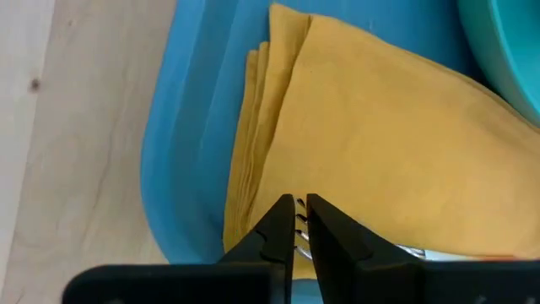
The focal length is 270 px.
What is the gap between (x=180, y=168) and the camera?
0.119 metres

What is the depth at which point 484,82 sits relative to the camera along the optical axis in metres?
0.147

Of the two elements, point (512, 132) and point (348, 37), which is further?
point (512, 132)

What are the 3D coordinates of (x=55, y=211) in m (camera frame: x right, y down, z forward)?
(-0.089, 0.023, 0.111)

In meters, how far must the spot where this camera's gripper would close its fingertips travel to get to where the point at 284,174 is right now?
0.019

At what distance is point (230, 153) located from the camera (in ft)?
0.415

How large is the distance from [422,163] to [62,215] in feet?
0.568

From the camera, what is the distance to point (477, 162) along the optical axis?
0.154 meters

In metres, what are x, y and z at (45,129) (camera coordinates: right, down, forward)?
(-0.089, -0.010, 0.106)

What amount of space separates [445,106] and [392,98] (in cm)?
3.1

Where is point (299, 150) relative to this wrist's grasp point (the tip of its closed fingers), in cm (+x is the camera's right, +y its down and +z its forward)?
(0.2, -2.1, 1.7)

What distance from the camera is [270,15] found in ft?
0.389

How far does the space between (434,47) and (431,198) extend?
0.274ft

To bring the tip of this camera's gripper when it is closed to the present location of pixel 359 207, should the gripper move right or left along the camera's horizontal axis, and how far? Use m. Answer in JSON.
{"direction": "right", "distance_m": 0.035}

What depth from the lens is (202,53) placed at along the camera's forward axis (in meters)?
0.117

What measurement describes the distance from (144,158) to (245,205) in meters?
0.048

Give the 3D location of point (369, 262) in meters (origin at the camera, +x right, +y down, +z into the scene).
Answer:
(0.020, 0.023, 0.057)

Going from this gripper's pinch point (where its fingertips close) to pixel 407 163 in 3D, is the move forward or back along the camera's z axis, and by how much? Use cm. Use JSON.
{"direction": "forward", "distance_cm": 3.6}

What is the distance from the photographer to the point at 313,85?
12.3 centimetres

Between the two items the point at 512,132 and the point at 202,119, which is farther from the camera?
the point at 512,132

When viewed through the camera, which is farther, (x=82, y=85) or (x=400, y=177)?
(x=400, y=177)

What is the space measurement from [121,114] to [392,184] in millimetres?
135

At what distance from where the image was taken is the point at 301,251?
0.120m

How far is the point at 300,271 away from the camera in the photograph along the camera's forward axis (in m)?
0.123
